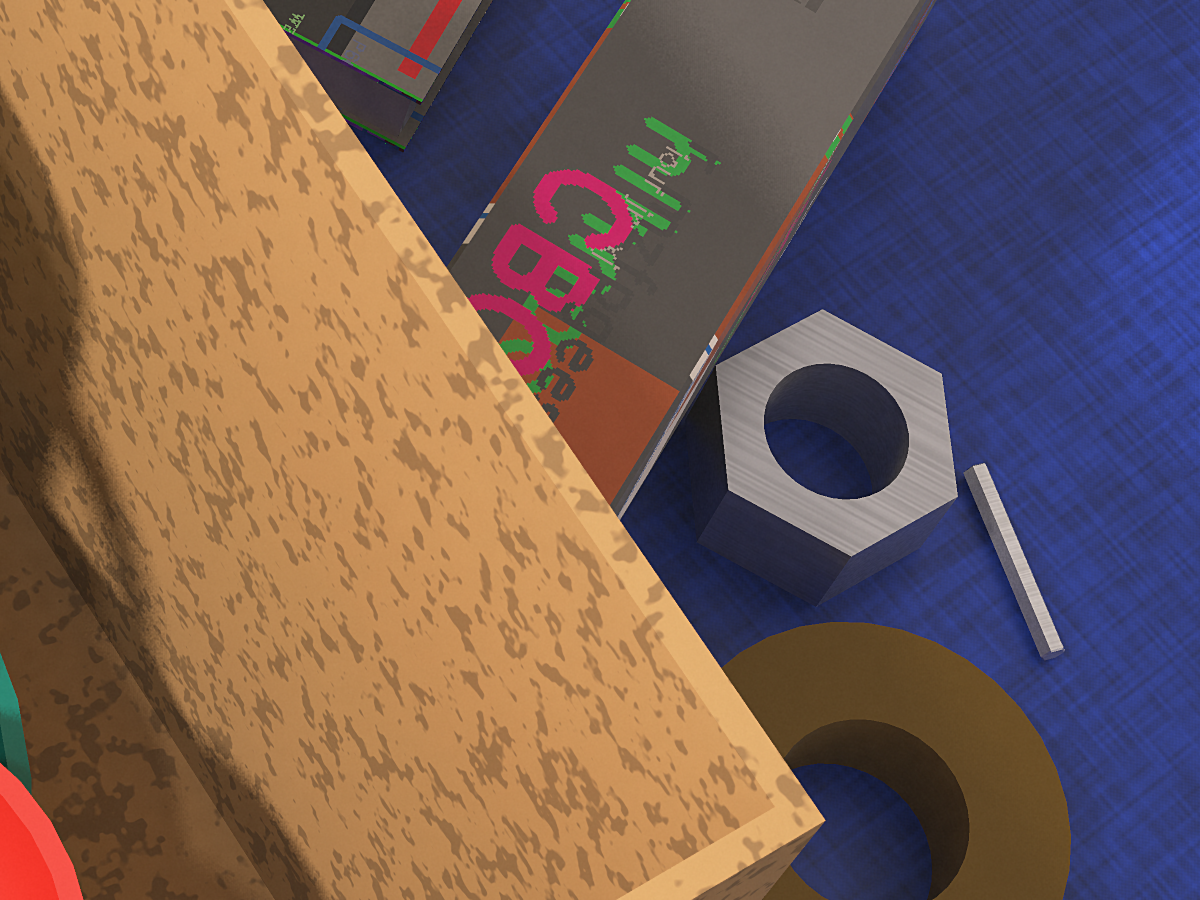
please estimate depth for the nut at column 840, row 399
(in millimetres) 624 millimetres.
For my depth test, please say which of point column 1060, row 146 and point column 226, row 802 is the farther object. Point column 1060, row 146.
how far behind point column 522, row 574, depth-wise, is point column 17, row 468 (millimetres)? 143 millimetres.
Give me the depth of point column 409, row 771. (in millimetres) 500 millimetres.
Checking: how far is point column 381, row 772 from my camera right now (millimetres)? 508 millimetres.
